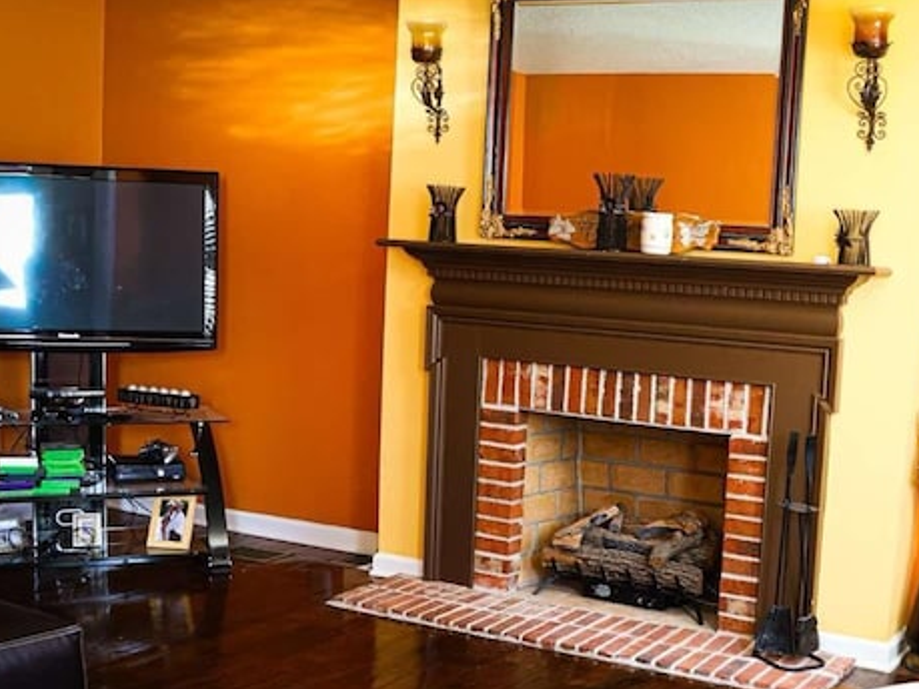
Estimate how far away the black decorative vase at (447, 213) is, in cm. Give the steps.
Edges: (446, 184), (442, 242)
Physical span ~ 20.2 cm
Apparent span = sqrt((446 - 442)**2 + (242 - 184)**2) = 58 px
Focal length ~ 1330 px
Distance from the camera = focal length * physical span / apparent span = 1330 * 20.2 / 58 = 463.2 cm
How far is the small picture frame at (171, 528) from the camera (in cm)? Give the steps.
Edges: (171, 496), (171, 553)
Physical span ~ 21.3 cm
Apparent span = 553 - 496 = 57 px
Distance from the camera = focal length * physical span / apparent span = 1330 * 21.3 / 57 = 497.0 cm
